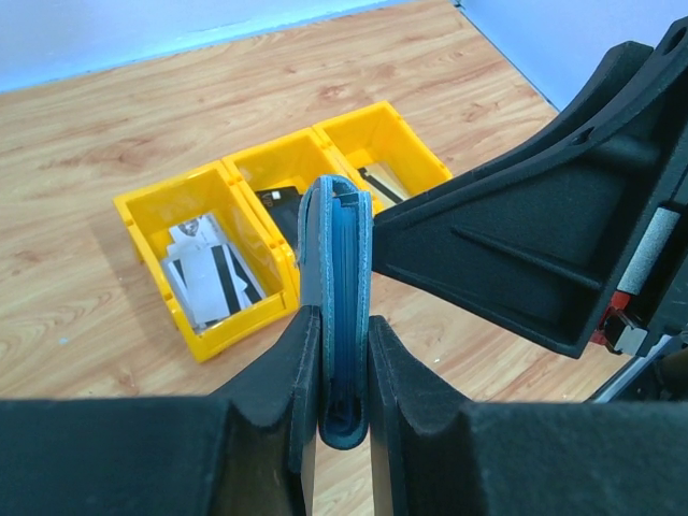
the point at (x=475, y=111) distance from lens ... 761 mm
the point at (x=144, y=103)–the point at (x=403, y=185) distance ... 366 mm
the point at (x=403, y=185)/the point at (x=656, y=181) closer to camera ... the point at (x=656, y=181)
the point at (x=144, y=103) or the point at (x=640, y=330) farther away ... the point at (x=144, y=103)
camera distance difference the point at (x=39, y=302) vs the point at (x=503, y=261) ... 327 mm
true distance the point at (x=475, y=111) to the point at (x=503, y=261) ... 677 mm
